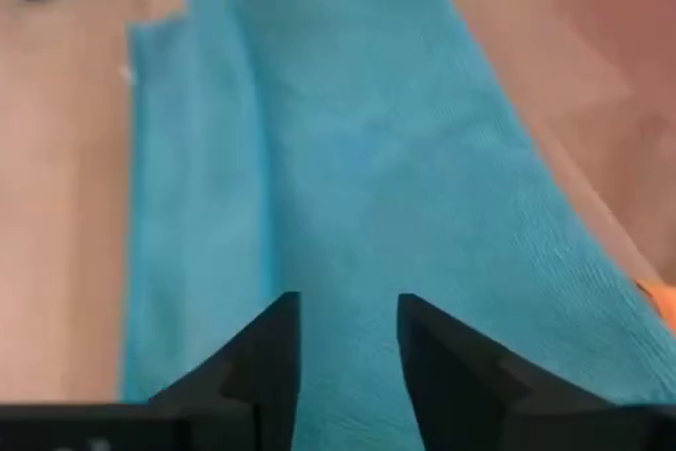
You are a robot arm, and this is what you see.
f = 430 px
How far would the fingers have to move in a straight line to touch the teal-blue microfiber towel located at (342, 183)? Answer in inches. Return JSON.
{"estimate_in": 4.0}

